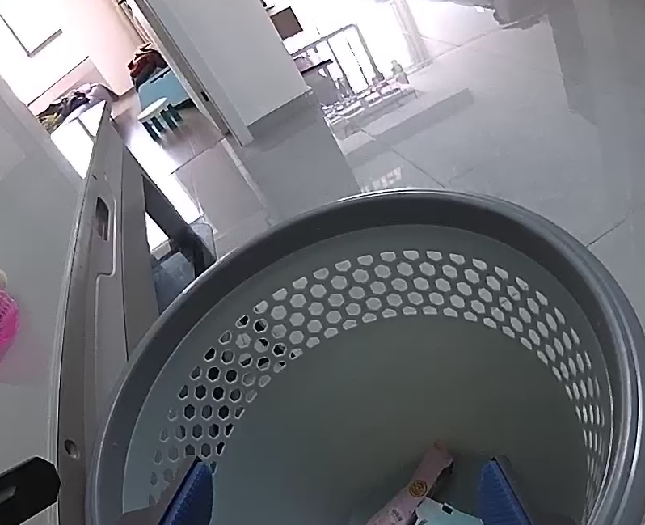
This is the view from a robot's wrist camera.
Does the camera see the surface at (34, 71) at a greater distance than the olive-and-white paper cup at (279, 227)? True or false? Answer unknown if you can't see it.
unknown
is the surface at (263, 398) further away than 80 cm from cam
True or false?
False.
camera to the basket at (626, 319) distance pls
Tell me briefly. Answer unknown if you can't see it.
I'd say 15.9 cm.
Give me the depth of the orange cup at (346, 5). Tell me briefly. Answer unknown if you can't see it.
unknown
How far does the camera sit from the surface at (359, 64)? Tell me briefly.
It's roughly 265.8 cm from the lens.
